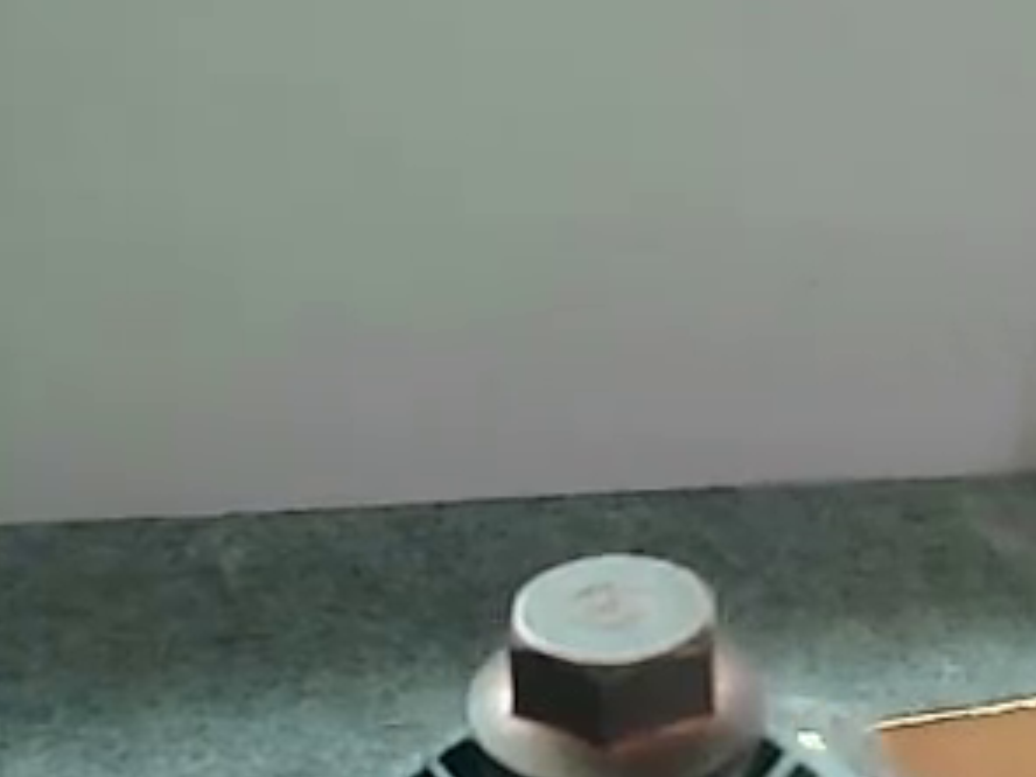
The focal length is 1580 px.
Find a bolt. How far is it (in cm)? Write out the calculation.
Pixel: (610, 652)
Opposite edges: (509, 651), (712, 651)
Span in pixels = 712 − 509 = 203 px
Physical span ≈ 1.6 cm
Distance from the camera = focal length × physical span / span in pixels = 1580 × 1.6 / 203 = 12.5 cm
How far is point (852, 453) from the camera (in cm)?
58.7
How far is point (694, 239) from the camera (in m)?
0.512
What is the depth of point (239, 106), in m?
0.434
